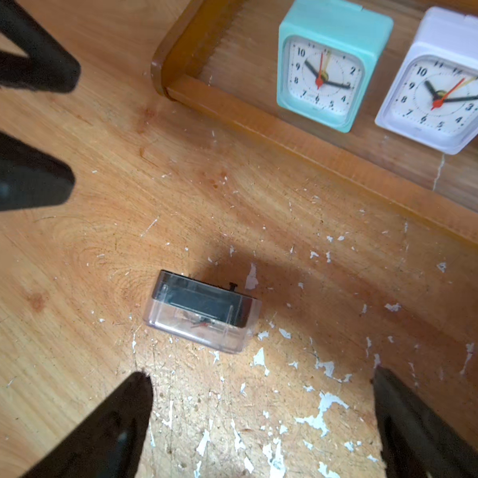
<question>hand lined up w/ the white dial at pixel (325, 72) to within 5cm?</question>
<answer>no</answer>
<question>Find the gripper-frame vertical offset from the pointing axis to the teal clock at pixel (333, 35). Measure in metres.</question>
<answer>up 0.113m</answer>
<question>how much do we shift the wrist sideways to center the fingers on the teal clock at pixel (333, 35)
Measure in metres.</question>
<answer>right 0.040m</answer>
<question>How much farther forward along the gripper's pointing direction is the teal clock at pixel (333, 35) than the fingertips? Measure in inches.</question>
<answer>4.7in</answer>
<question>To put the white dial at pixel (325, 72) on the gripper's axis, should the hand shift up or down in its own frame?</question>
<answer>up</answer>
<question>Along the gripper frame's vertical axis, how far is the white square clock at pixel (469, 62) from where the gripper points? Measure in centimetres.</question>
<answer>up 10.0cm</answer>
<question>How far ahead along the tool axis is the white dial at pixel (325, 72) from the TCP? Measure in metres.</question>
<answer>0.129m</answer>
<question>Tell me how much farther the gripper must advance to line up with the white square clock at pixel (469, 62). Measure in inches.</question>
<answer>4.0in</answer>
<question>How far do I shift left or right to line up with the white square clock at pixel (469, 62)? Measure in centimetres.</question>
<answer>right 10.9cm</answer>
